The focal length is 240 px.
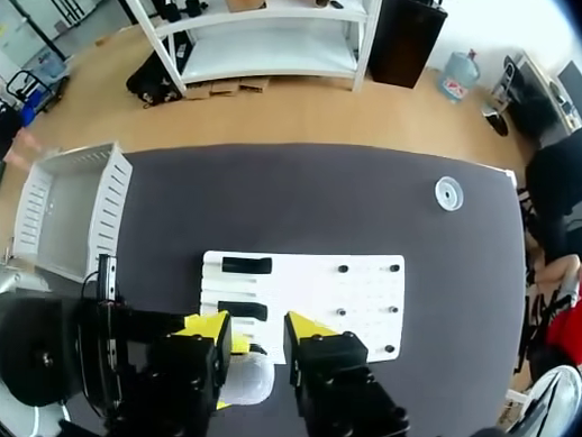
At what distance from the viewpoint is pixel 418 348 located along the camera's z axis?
295 mm

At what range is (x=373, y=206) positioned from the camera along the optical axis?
35.6 cm

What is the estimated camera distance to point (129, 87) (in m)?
1.263

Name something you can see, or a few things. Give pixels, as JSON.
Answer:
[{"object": "case", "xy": [247, 378]}]

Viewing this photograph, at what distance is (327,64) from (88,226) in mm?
1446

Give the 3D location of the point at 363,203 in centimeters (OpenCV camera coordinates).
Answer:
(11.2, -2.3, 35.6)

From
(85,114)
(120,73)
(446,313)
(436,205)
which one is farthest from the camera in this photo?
(120,73)

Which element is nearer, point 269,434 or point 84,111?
point 269,434

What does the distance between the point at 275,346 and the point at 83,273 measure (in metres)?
0.385

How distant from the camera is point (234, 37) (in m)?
1.322

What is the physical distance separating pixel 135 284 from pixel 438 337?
0.509 metres

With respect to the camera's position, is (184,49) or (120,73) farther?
(120,73)

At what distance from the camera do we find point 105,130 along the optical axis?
1314 millimetres

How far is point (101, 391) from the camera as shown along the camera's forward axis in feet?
0.267

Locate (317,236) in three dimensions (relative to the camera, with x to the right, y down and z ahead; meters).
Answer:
(0.038, 0.026, 0.342)

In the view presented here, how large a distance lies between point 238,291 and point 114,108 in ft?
6.495

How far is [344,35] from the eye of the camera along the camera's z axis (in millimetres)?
1329

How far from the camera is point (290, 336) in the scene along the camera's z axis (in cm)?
9.1
